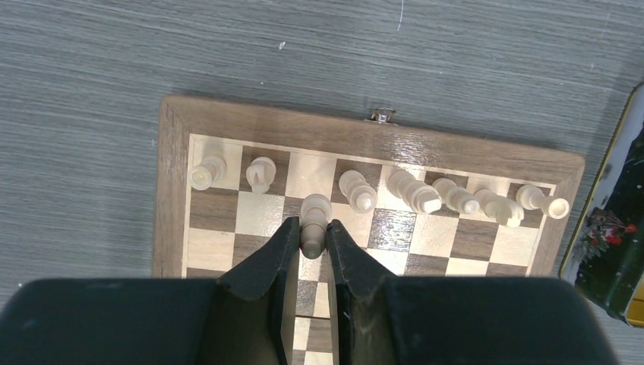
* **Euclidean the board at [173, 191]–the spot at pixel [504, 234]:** 9 in.
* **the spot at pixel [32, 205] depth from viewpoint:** 9 in.
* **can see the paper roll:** No.
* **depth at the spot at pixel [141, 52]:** 9 in.
